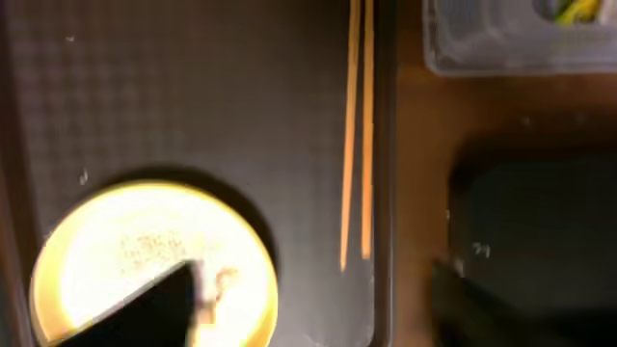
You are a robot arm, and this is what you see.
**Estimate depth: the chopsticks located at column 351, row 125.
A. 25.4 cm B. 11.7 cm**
A

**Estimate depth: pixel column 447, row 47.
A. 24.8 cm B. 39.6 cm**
A

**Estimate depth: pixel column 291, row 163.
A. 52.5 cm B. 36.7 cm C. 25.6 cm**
C

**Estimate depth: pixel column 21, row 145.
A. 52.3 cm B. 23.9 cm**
B

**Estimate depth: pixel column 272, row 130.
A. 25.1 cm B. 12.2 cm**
A

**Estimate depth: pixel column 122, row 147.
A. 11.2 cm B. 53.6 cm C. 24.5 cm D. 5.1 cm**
C

